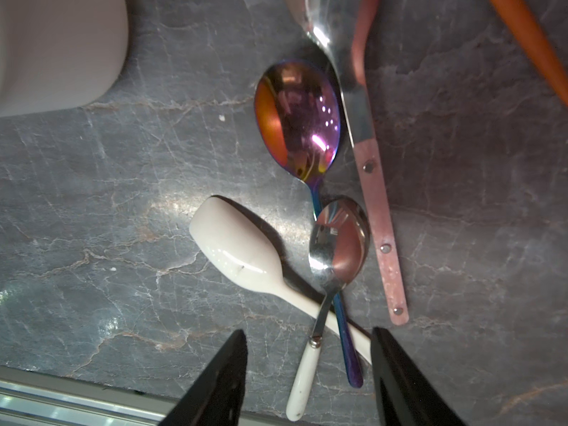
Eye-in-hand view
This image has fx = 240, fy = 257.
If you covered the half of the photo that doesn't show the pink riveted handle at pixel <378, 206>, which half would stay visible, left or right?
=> Right.
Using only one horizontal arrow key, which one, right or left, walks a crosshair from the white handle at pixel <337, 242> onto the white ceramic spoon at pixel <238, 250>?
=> Left.
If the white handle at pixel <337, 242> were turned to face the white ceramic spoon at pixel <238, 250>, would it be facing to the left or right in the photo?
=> Left.
